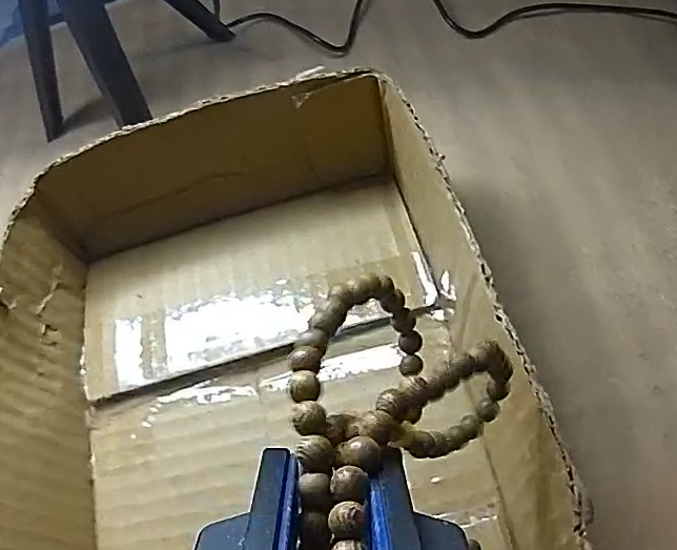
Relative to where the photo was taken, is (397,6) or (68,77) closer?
(397,6)

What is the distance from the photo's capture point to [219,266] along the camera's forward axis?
0.933 feet

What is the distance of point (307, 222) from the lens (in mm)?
288

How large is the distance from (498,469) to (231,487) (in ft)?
0.320

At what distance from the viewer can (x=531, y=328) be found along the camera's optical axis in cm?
24.5

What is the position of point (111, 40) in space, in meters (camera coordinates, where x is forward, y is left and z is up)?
(0.288, 0.110, 0.115)

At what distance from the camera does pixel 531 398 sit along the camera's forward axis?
170 millimetres

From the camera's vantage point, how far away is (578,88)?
310mm

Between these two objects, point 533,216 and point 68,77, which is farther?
point 68,77

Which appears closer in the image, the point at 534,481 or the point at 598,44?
the point at 534,481

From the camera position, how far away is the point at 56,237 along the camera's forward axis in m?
0.276

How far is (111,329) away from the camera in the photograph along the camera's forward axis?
0.277 metres

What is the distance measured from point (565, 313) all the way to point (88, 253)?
218mm

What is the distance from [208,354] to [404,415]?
154mm

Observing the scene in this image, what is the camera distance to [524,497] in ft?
0.606

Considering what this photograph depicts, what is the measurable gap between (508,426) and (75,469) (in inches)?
6.53

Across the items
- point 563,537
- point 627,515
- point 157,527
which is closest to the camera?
point 563,537

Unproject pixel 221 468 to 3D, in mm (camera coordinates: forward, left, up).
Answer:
(235, 44, -73)

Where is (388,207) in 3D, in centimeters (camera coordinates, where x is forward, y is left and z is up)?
(28.3, -2.2, 3.0)

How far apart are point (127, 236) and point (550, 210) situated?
7.63 inches

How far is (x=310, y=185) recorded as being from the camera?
294 mm

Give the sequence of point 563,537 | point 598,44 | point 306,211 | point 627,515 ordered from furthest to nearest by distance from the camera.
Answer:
1. point 598,44
2. point 306,211
3. point 627,515
4. point 563,537

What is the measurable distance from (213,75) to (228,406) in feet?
0.719
